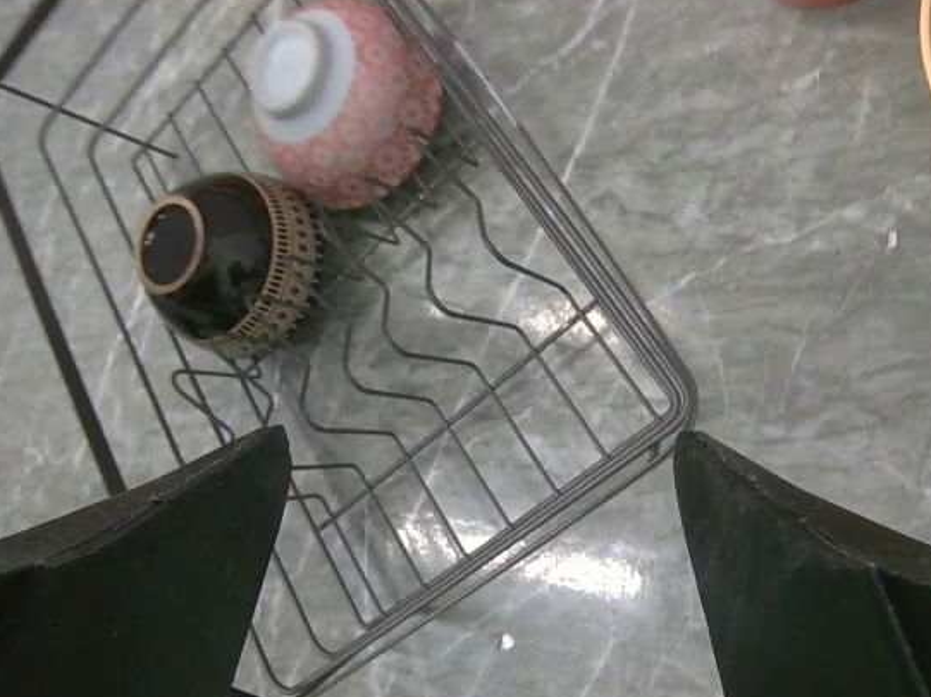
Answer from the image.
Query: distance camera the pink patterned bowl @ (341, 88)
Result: approx. 33.2 centimetres
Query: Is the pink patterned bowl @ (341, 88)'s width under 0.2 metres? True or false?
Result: true
